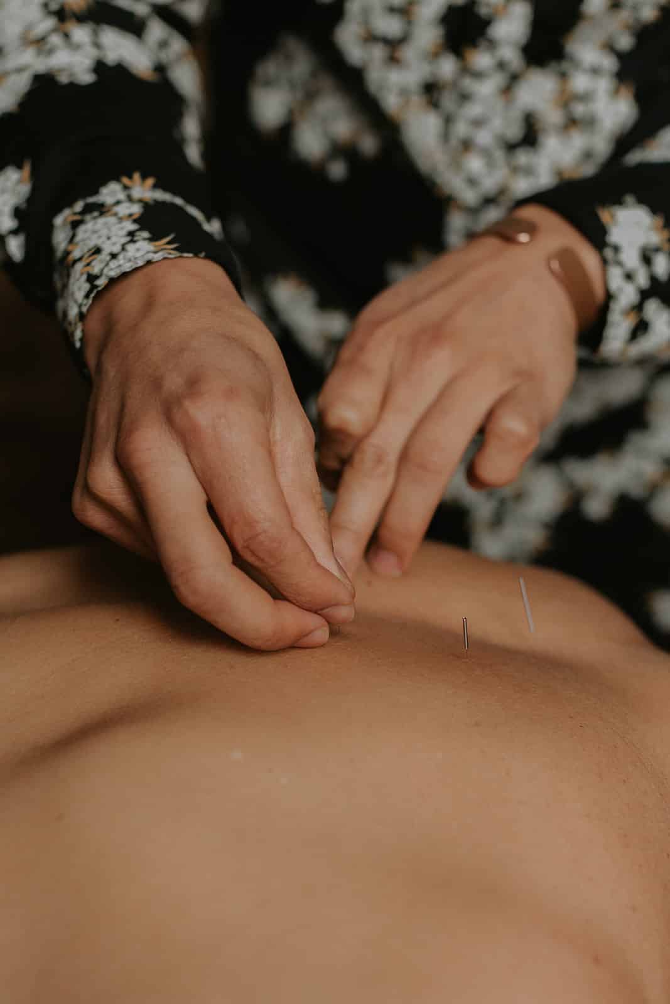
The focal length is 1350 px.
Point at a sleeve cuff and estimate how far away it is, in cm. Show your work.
Location: (125, 242)
Endpoints: (54, 274), (201, 210)
Span in pixels = √((201 - 54)² + (274 - 210)²) = 160 px
Physical span ≈ 6.5 cm
Distance = focal length · physical span / span in pixels = 1350 · 6.5 / 160 = 54.8 cm
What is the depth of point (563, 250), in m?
0.60
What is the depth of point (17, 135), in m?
0.61
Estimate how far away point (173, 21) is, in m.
0.70
